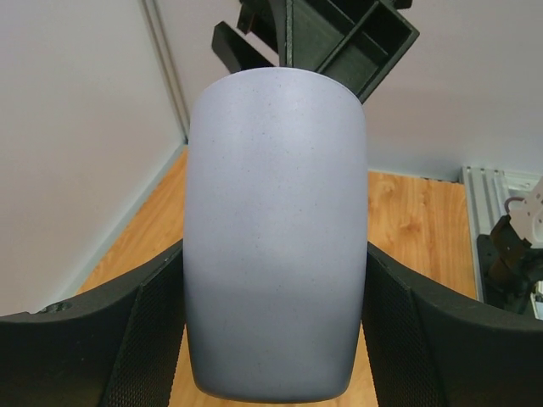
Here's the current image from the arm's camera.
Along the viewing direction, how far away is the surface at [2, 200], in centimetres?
Roughly 49.1 centimetres.
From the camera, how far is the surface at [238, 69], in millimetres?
Roughly 206 millimetres.
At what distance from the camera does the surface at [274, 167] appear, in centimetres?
Roughly 9.9 centimetres.
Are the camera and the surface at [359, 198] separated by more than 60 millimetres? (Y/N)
Y.
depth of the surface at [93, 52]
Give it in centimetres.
Roughly 60.4 centimetres.
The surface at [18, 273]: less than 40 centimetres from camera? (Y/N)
N.
